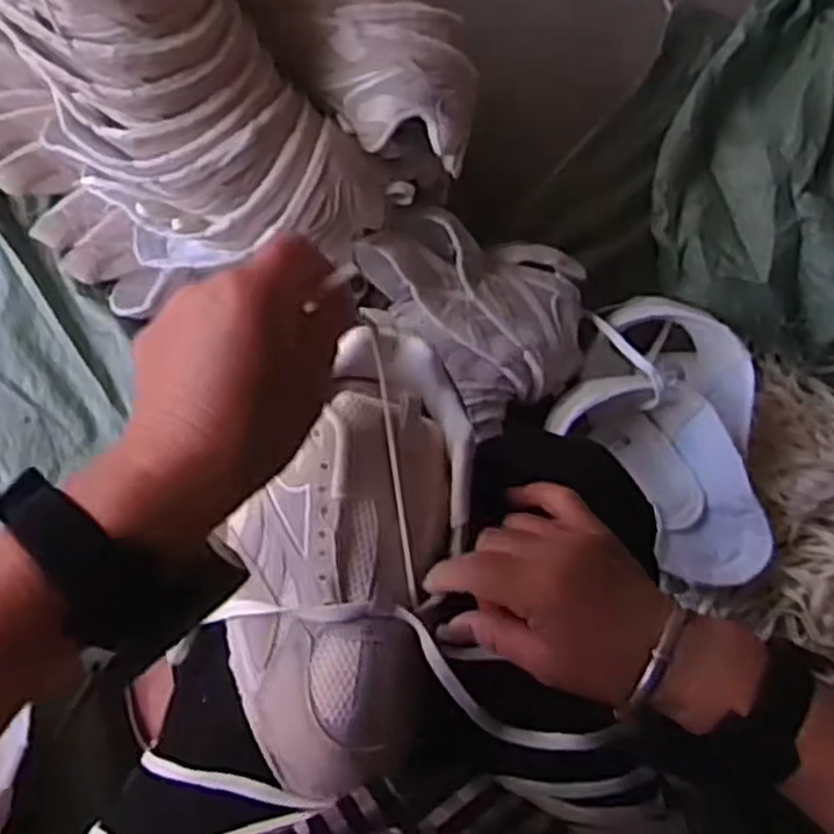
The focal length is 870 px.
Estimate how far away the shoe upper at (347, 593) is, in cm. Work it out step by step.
Opposite edges: (371, 327), (293, 794)
True size ≈ 25.3 cm
Apparent size = sqrt((371 - 293)^2 + (794 - 327)^2) = 473 px
Depth = focal length * true size / apparent size = 870 * 25.3 / 473 = 46.5 cm
